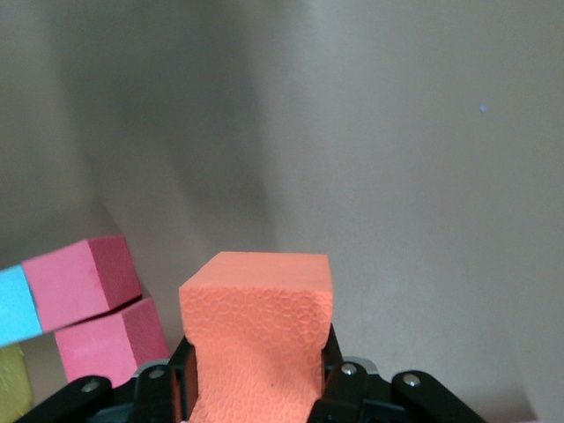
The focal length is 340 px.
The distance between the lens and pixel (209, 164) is 331 mm.
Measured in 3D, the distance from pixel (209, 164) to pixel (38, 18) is 232 mm.
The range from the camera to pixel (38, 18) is 343 mm.
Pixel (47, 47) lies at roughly 342 mm from the camera.
